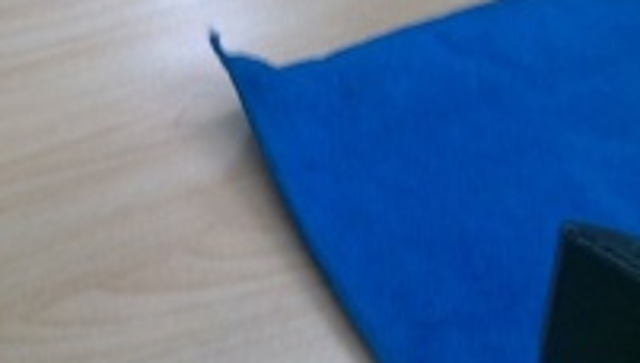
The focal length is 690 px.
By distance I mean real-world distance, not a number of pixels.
Straight-line distance, pixel (511, 278) to pixel (603, 221): 4.8 centimetres.
From where the picture was taken, pixel (603, 221) is about 25.7 centimetres away.
Pixel (87, 30) and pixel (97, 55) are 1.6 centimetres apart.
Taking depth into account, pixel (396, 65) and pixel (364, 304) are 11.8 centimetres apart.
Seen from the camera, pixel (97, 55) lies at a depth of 25.9 centimetres.
The image puts pixel (269, 160) at a depth of 23.8 centimetres.
Between pixel (511, 278) and pixel (87, 30), the greater distance from the camera belongs to pixel (87, 30).
